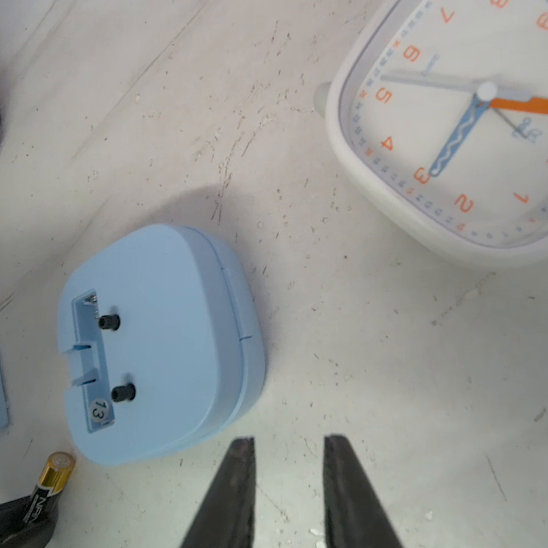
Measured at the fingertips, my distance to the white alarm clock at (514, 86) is 12.4 centimeters.
